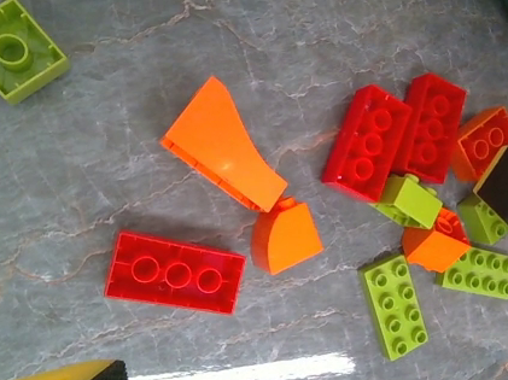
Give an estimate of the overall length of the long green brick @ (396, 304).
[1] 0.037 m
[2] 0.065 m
[2]
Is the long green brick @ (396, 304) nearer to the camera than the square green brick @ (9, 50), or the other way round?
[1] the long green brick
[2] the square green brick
[2]
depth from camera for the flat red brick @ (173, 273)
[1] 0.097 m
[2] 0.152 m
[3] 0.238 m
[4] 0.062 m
[3]
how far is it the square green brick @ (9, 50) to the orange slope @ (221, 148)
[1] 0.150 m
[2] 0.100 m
[2]
